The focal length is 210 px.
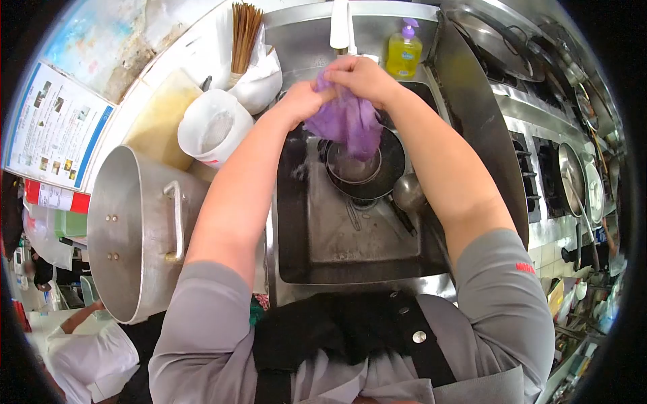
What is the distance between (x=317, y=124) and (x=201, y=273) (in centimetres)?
35.0

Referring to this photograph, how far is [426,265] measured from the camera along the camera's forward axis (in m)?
0.649

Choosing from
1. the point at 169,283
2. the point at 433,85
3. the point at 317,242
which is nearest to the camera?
the point at 169,283

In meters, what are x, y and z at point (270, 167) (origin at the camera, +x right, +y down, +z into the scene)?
(-0.067, -0.058, 0.297)

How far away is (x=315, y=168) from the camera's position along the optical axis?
76.7cm

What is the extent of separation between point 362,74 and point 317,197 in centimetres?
52.8

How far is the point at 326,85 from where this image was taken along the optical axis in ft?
1.060

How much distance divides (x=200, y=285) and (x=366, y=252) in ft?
2.022

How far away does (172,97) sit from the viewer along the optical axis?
0.337 metres

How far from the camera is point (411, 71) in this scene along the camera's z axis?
1.443 ft

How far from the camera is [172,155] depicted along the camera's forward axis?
1.446 ft

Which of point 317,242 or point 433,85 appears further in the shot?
point 317,242

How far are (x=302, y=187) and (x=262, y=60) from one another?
18.02 inches

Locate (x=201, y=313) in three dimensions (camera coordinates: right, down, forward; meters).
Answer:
(-0.117, 0.108, 0.167)

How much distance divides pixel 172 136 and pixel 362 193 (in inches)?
24.29

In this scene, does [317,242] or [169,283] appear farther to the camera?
[317,242]

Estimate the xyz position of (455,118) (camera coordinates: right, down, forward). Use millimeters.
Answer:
(346, -220, 394)

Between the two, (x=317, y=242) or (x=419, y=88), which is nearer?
(x=419, y=88)

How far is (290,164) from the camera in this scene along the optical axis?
75.4cm

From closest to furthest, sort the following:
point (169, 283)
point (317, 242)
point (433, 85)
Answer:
point (169, 283) < point (433, 85) < point (317, 242)

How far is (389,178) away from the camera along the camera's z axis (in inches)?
26.57

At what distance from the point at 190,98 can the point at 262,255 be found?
0.416m

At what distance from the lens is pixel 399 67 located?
17.24 inches
